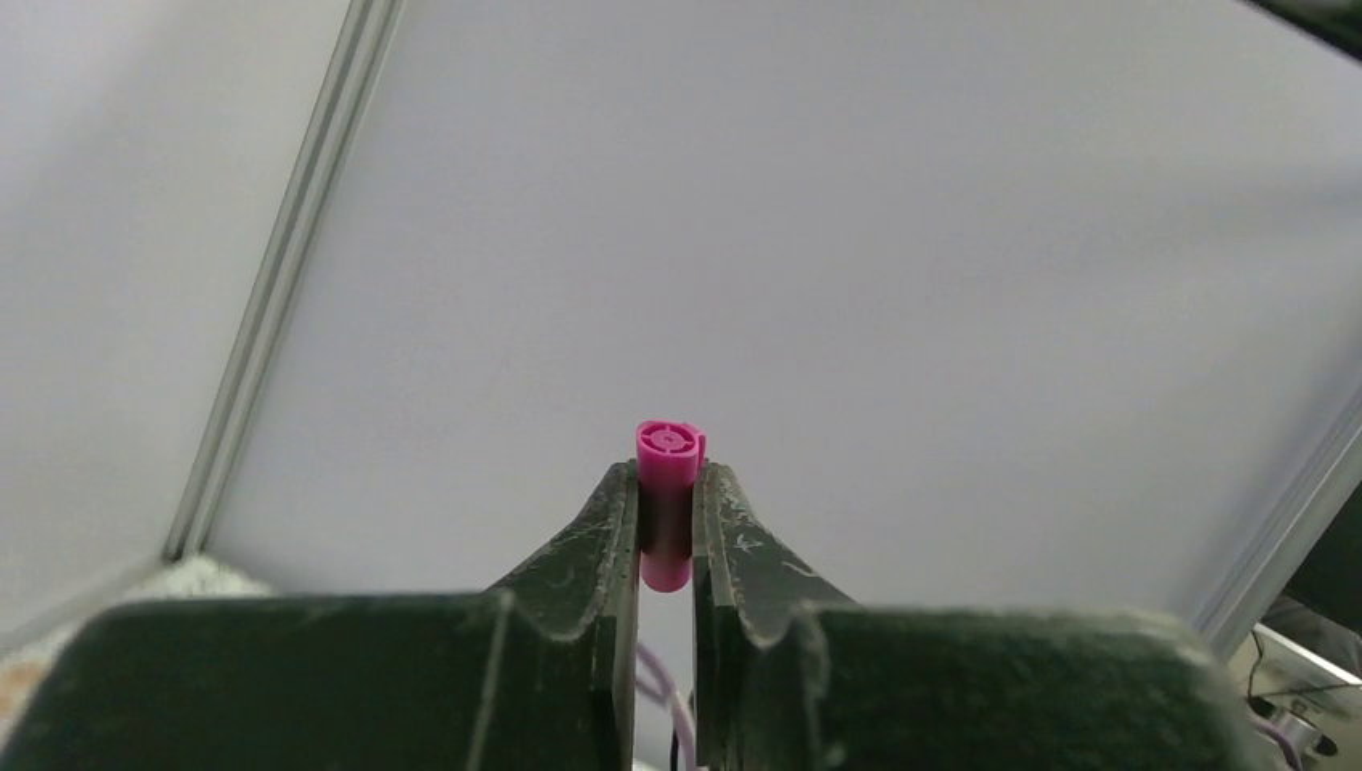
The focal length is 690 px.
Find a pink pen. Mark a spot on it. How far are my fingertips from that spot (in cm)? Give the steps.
Where the fingertips would meet: at (674, 480), depth: about 14.9 cm
Pink pen: at (668, 442), depth: about 13.0 cm
Forward = object depth - fingertip depth = 13.0 - 14.9 = -1.9 cm
Right of the fingertips: about -0.1 cm
Down from the fingertips: about -0.9 cm
Straight-line distance = sqrt(forward^2 + right^2 + down^2) = sqrt((-1.9)^2 + (-0.1)^2 + (-0.9)^2) = 2.1 cm
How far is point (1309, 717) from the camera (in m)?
0.83
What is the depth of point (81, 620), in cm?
62.3
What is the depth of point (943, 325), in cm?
68.7
